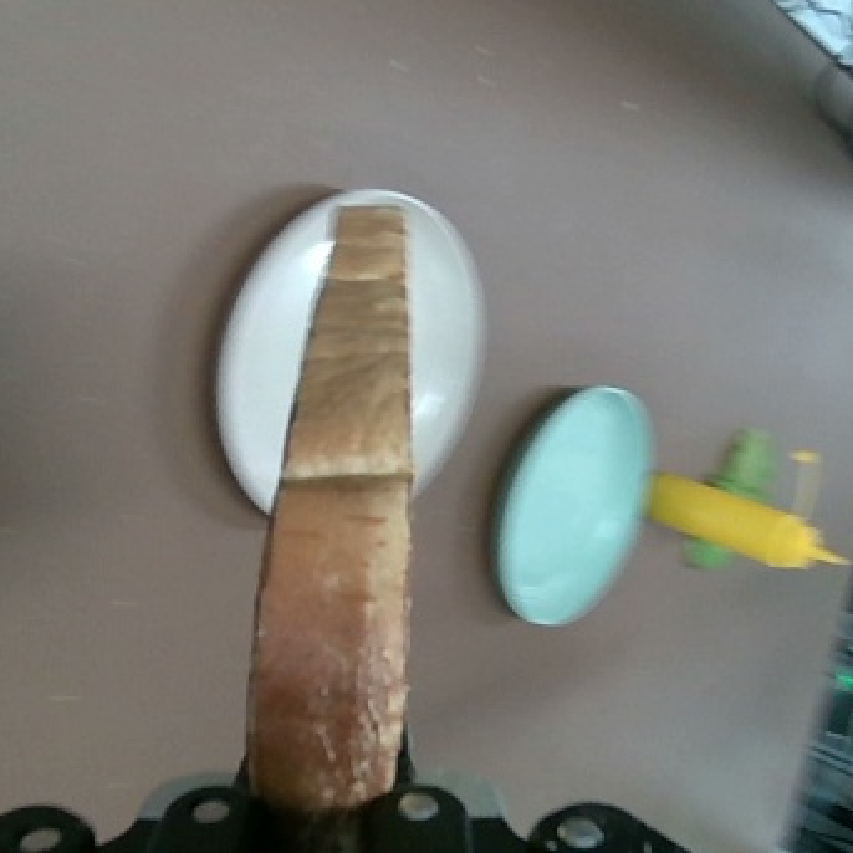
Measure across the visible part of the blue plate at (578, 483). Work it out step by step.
True size ≈ 19.8 cm
Opposite edges: (534, 622), (612, 389)
Size in the image = √((612 - 534)² + (622 - 389)²) = 246 px
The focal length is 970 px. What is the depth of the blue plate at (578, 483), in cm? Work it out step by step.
Depth = focal length × true size / size in the image = 970 × 19.8 / 246 = 78.1 cm
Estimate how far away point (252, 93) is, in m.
0.483
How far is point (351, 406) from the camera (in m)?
0.133
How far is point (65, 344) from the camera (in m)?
0.439
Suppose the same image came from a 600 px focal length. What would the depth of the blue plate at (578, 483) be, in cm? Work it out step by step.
Depth = focal length × true size / size in the image = 600 × 19.8 / 246 = 48.3 cm
